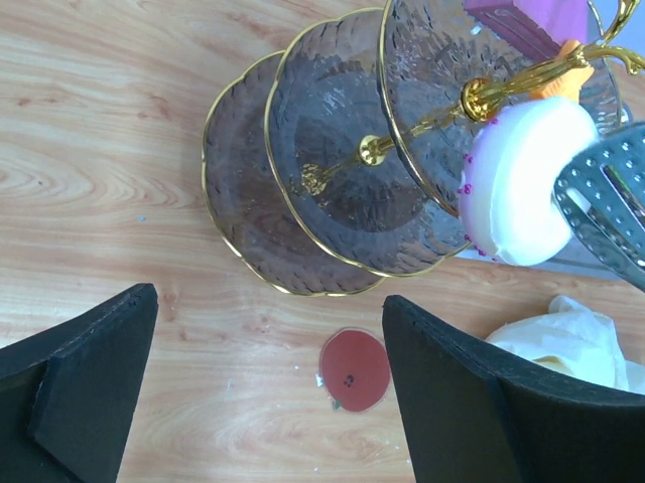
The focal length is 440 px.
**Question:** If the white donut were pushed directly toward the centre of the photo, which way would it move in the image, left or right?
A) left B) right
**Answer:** A)

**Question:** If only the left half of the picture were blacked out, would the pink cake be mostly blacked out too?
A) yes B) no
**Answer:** B)

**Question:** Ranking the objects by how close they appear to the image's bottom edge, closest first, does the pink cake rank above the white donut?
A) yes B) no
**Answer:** B)

